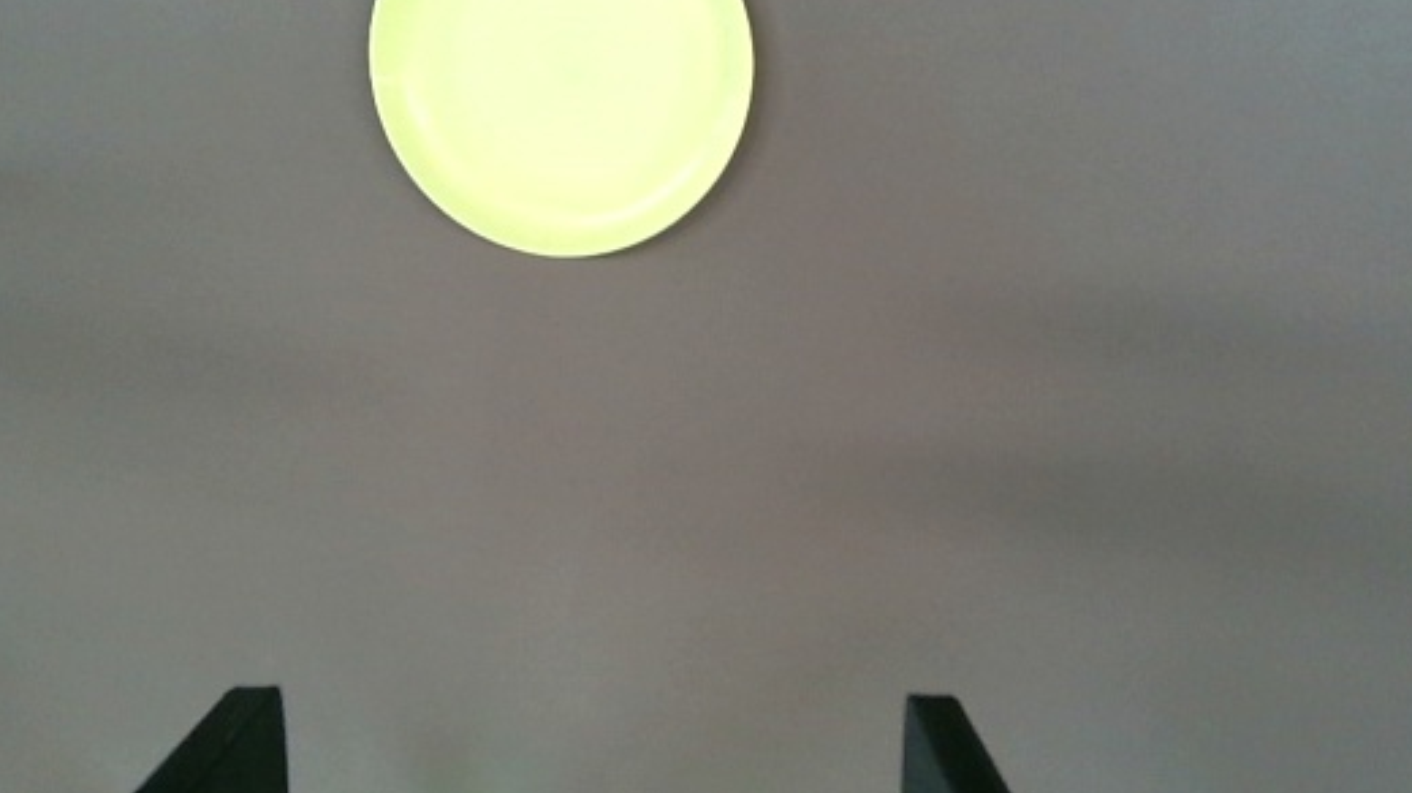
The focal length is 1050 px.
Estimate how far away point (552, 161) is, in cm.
52.9
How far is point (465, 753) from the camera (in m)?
0.65
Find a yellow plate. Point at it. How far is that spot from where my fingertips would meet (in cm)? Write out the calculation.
Where the fingertips would meet: at (605, 720), depth ~ 16.4 cm
Yellow plate: at (563, 36), depth ~ 51.0 cm
Ahead = object depth - fingertip depth = 51.0 - 16.4 = 34.6 cm
Right of the fingertips ~ -4.3 cm
Down from the fingertips ~ -20.6 cm
Straight-line distance = sqrt(ahead**2 + right**2 + down**2) = sqrt(34.6**2 + (-4.3)**2 + (-20.6)**2) = 40.5 cm
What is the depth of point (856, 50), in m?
0.51
